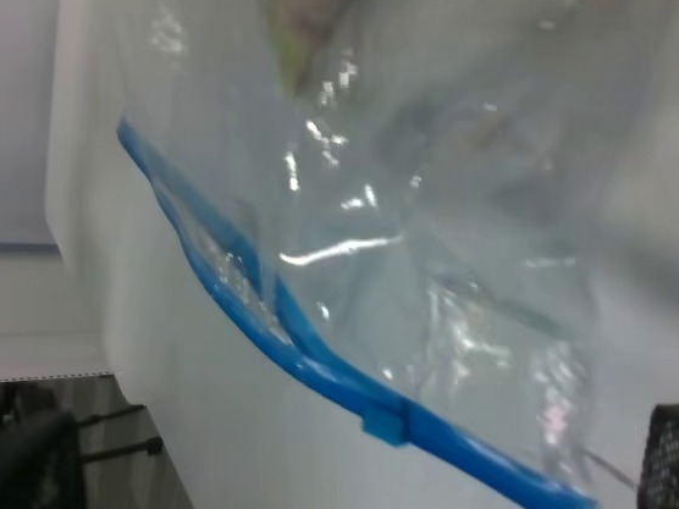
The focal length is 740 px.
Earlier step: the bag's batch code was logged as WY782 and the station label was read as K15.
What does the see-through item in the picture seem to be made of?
It seems to be made of thin, clear plastic.
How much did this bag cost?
I can't tell the price of the bag from the photo.
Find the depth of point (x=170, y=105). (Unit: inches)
17.6in
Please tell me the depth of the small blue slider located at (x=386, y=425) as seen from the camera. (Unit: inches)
6.4in
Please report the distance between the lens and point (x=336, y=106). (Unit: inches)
10.9in
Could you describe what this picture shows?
A clear plastic bag with a blue zip closure and slider lies on a pale surface, with something greenish and brownish blurred near the top and dark objects at the lower edges.
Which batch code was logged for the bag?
WY782
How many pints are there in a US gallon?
There are 8 US pints in a US gallon.
